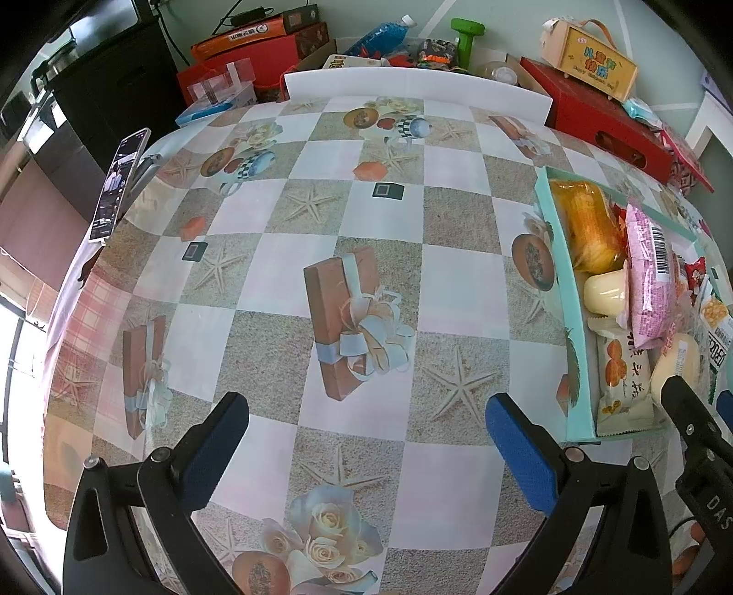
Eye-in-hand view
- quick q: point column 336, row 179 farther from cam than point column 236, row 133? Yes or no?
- No
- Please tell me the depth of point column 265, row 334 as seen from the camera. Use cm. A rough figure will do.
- The photo places point column 265, row 334 at a depth of 18 cm.
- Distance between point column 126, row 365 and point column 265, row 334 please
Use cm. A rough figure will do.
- Going straight from point column 126, row 365 to point column 265, row 334 covers 14 cm.
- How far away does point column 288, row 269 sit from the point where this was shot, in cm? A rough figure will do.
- In this image, the depth of point column 288, row 269 is roughly 19 cm.
